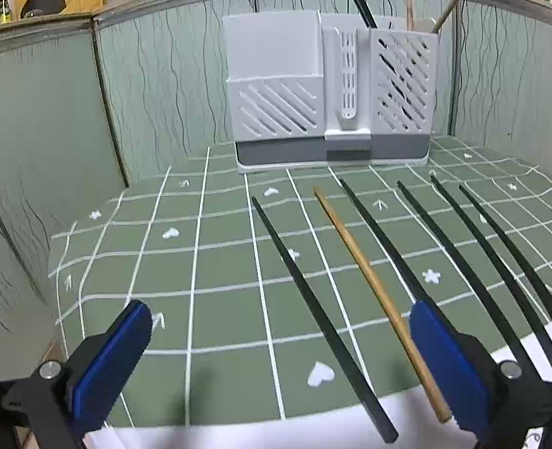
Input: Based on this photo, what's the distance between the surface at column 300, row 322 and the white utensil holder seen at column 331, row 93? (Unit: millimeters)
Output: 243 millimeters
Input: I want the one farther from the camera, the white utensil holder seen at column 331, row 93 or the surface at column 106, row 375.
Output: the white utensil holder seen at column 331, row 93
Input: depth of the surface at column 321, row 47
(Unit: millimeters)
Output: 288 millimeters
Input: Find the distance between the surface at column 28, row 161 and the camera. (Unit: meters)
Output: 0.508 meters
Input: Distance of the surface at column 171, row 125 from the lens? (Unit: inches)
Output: 30.0 inches
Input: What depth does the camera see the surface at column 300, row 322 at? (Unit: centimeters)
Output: 18.7 centimeters
